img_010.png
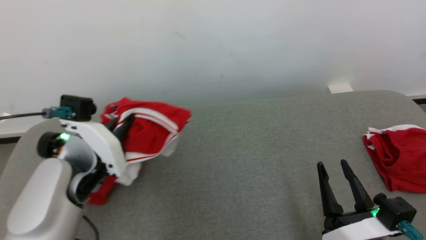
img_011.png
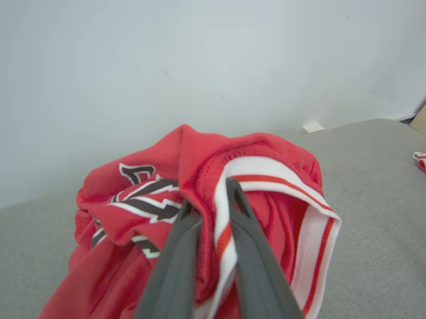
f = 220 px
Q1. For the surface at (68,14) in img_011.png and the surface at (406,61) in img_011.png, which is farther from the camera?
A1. surface at (406,61) in img_011.png

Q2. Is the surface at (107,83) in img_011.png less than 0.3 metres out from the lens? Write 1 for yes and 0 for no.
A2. 0

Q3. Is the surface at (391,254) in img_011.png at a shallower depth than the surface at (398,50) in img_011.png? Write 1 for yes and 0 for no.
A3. 1

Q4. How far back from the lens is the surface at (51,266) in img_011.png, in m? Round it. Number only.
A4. 0.26

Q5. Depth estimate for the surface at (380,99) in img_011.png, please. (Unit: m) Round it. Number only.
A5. 0.98

